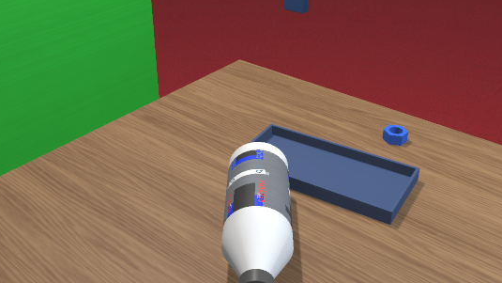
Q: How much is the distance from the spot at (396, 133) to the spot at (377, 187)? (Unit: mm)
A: 121
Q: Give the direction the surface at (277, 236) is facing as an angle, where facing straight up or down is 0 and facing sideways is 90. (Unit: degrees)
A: 47
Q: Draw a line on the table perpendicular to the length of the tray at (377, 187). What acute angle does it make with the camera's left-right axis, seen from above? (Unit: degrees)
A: 59
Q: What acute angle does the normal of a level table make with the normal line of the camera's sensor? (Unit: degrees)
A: 58
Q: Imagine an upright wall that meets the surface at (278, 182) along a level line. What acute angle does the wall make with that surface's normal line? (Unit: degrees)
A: 38
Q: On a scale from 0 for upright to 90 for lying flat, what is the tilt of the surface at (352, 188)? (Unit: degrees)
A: 90
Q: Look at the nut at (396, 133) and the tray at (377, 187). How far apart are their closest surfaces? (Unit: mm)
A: 55
